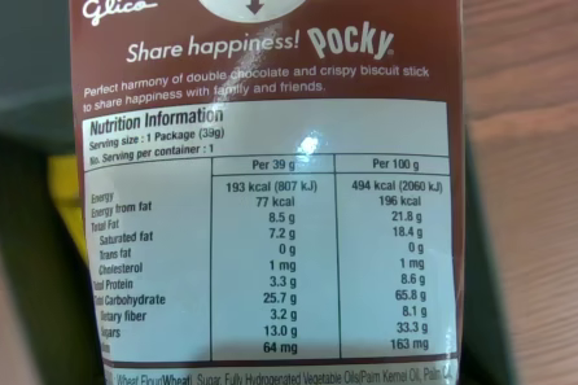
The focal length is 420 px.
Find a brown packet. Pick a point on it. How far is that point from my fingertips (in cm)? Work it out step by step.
Where the fingertips would meet: pixel (279, 383), depth ≈ 9.5 cm
Brown packet: pixel (270, 118), depth ≈ 7.0 cm
Forward = object depth - fingertip depth = 7.0 - 9.5 = -2.5 cm
Right of the fingertips ≈ -0.1 cm
Down from the fingertips ≈ -5.3 cm
Distance = √(forward² + right² + down²) = √((-2.5)² + (-0.1)² + (-5.3)²) = 5.9 cm
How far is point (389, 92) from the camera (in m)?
0.070
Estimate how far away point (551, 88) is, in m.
0.264
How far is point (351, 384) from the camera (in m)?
0.067
